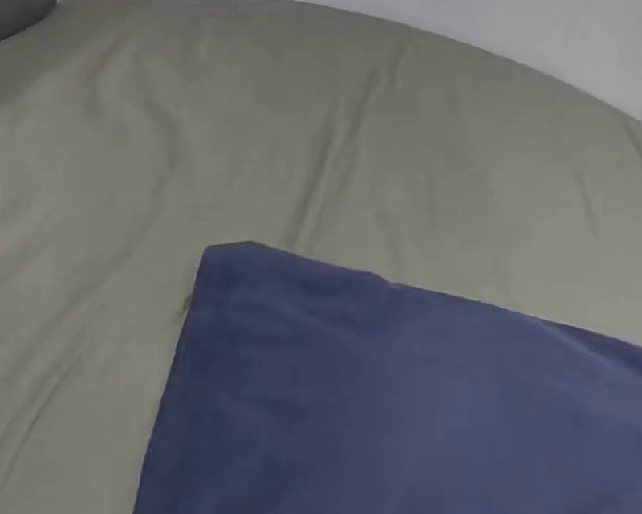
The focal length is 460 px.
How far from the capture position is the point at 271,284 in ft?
0.933

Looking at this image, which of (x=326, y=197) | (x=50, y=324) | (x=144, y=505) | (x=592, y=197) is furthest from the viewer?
(x=592, y=197)

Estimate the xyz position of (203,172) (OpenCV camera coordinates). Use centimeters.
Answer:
(-9.3, -7.1, 36.4)

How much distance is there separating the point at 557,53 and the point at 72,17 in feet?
3.198

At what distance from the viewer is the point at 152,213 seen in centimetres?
31.7

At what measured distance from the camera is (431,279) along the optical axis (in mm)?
320

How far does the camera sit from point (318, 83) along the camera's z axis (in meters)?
0.542

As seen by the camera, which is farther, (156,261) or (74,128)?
(74,128)

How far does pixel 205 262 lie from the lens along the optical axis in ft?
0.951

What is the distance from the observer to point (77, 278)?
0.263 metres

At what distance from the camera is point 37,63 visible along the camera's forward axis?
0.521 metres

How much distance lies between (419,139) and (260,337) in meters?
0.315

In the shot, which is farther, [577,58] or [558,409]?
[577,58]

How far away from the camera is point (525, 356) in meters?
0.277

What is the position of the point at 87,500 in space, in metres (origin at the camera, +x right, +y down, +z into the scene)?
(-0.109, 0.107, 0.170)

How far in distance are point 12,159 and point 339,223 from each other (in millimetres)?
295

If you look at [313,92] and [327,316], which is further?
[313,92]

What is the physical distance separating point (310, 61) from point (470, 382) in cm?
49.4

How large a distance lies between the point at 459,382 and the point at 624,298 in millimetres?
238

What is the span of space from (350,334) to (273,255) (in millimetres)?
76

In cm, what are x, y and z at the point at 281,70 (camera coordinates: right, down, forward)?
(-4.6, -23.7, 55.4)

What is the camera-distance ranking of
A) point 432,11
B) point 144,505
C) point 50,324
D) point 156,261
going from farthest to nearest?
point 432,11, point 156,261, point 50,324, point 144,505

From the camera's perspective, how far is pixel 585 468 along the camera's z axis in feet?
0.743
